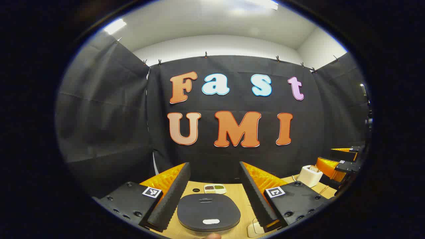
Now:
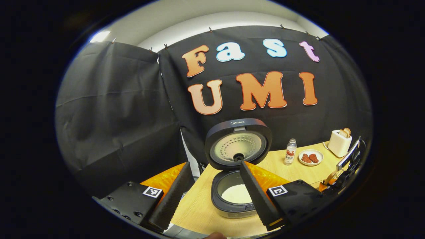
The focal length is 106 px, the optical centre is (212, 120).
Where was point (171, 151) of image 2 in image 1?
[141, 171]
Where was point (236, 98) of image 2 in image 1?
[211, 134]
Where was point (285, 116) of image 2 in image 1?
[256, 154]
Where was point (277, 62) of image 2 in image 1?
[258, 102]
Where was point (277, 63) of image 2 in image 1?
[259, 103]
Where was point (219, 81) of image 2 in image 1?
[199, 115]
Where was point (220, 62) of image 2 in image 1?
[204, 95]
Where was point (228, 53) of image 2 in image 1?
[214, 86]
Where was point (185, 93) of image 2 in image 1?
[164, 118]
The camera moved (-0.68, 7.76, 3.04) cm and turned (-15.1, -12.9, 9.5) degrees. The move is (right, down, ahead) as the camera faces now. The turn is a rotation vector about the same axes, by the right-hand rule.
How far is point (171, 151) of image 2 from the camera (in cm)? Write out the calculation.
Same point in image 1: (141, 171)
Lens distortion: too large to triangulate
Depth ≈ 94.4 cm
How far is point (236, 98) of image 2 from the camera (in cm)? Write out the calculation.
Same point in image 1: (211, 134)
Lens distortion: small
Without the rotation = (211, 134) rotated by (15.1, 12.9, -9.5) degrees = (235, 104)
Disparity in y = 104 - 98 = 6 px, too small to triangulate
Depth ≈ 82.6 cm
